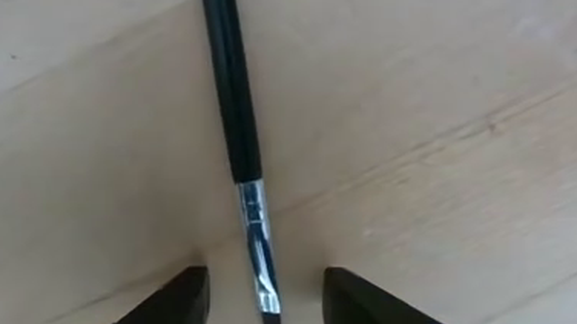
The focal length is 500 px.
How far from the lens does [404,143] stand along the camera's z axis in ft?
0.337

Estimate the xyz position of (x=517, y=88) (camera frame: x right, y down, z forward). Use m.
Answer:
(0.044, -0.014, 0.105)

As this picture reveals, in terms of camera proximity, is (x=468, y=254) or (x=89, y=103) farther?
(x=468, y=254)

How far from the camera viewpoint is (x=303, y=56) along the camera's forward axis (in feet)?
0.313

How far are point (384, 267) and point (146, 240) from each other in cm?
5.0

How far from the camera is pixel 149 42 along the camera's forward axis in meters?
0.090

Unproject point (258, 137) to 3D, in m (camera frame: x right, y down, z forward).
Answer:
(-0.006, -0.005, 0.097)

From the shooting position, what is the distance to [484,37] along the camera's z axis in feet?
0.333

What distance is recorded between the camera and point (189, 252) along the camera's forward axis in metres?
0.098

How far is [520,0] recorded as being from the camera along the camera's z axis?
101 millimetres

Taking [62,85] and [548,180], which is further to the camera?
[548,180]

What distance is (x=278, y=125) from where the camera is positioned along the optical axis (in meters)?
0.097

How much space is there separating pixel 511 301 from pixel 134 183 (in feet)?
0.281

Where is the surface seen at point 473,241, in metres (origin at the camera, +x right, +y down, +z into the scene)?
(0.038, 0.017, 0.110)

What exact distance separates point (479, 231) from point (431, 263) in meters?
0.012

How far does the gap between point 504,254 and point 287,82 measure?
60 mm

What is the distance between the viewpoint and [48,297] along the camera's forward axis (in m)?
0.094

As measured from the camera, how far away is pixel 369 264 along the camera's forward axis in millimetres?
106

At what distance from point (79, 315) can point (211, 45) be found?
61 mm
